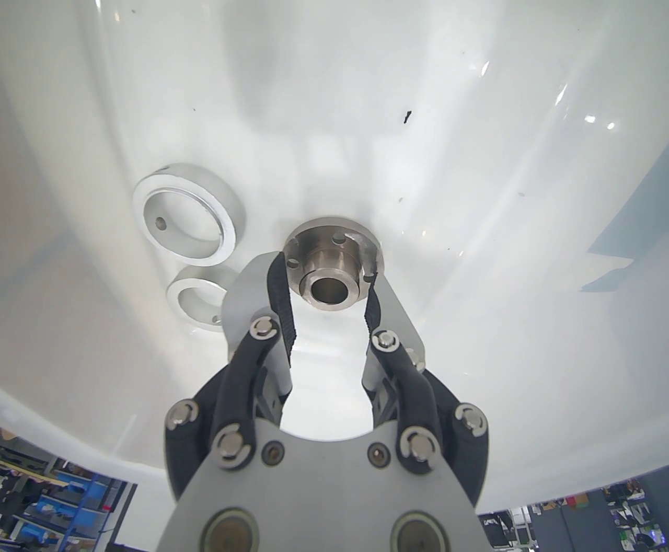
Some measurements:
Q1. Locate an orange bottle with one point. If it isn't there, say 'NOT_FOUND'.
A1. NOT_FOUND

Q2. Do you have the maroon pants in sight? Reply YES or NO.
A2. NO

Q3. Where in the image can you see the white tray? If it isn't there, say 'NOT_FOUND'.
A3. <471, 156>

Q4. Point to a steel flanged hub, then give the depth in cm. If it isn't there, say 'NOT_FOUND'.
A4. <330, 272>, 12.1 cm

